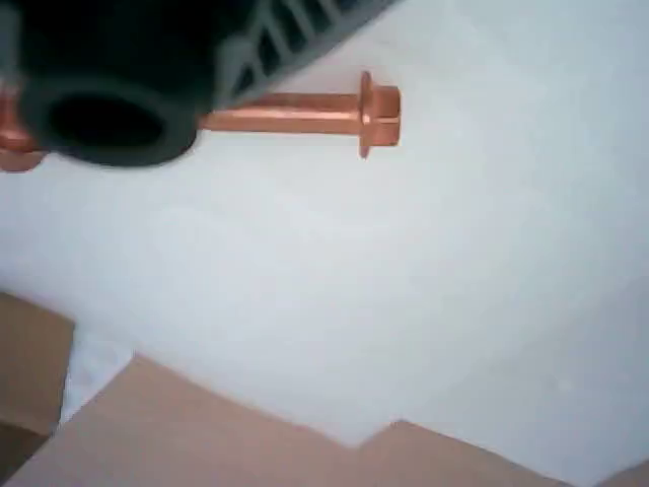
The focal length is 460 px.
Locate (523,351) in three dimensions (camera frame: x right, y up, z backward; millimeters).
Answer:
(80, -45, -181)

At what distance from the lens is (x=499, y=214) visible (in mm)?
151

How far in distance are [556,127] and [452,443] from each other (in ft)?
0.447

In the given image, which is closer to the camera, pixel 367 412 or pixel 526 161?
pixel 526 161

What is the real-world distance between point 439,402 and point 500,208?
0.312ft

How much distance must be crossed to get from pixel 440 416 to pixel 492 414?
0.070 feet

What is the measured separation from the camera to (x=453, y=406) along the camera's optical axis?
199 millimetres

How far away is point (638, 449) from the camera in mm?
191

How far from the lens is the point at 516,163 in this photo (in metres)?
0.142

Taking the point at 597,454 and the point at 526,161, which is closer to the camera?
the point at 526,161

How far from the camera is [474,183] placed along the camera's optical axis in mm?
146

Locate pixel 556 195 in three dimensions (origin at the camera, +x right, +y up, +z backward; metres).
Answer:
(0.075, 0.013, -0.146)

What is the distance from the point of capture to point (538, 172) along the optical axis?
143 mm

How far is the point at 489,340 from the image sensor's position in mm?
181

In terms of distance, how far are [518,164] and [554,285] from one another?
5.0cm

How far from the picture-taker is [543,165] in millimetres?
142

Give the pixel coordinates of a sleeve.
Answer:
(294, 114)

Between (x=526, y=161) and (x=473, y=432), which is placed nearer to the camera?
(x=526, y=161)
